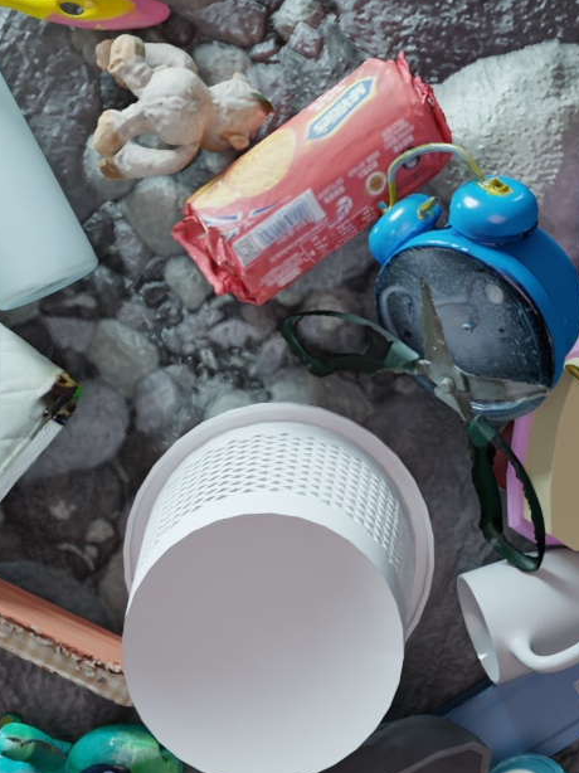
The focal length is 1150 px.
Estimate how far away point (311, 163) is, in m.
0.641
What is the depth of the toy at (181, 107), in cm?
67.9
